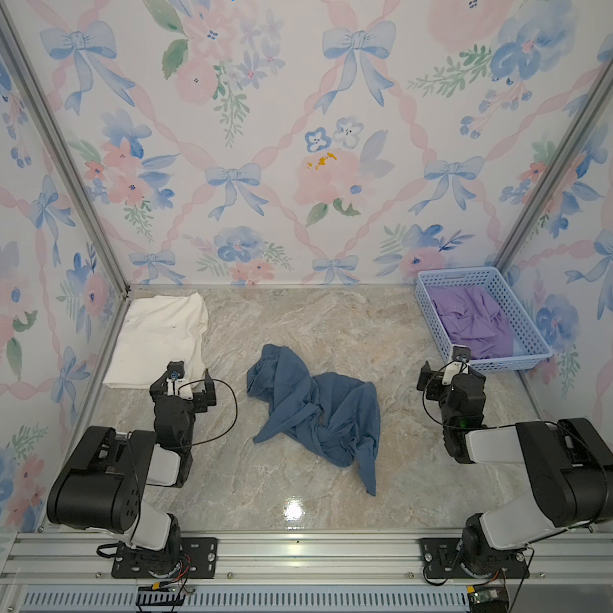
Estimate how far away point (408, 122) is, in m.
0.882
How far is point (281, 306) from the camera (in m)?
1.192
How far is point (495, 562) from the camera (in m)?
0.690
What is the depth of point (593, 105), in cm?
81.8
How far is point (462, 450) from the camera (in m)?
0.707
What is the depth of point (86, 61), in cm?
78.5
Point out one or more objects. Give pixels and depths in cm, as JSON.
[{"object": "purple t-shirt in basket", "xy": [467, 314], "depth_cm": 113.3}]
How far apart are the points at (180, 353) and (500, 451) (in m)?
0.772
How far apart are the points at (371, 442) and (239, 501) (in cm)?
31.6
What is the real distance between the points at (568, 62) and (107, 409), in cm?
129.0
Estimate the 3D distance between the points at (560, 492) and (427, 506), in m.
0.414
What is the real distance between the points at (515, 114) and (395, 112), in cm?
26.9
